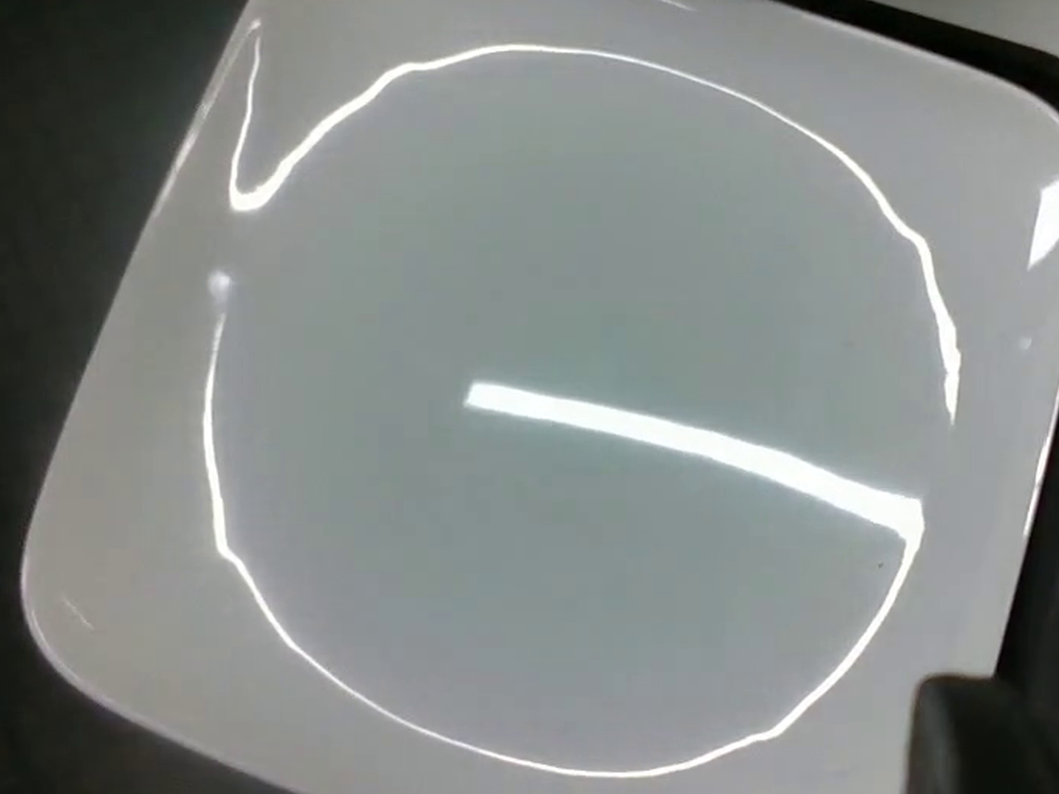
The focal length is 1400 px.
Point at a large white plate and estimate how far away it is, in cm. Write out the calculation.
Location: (532, 516)
Endpoints: (130, 263), (1020, 560)
Size in the image = sqrt((1020 - 130)**2 + (560 - 263)**2) = 938 px
Actual size ~ 24.1 cm
Depth = focal length * actual size / size in the image = 1400 * 24.1 / 938 = 36.0 cm
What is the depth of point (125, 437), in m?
0.352
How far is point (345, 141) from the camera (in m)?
0.378
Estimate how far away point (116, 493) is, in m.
0.346
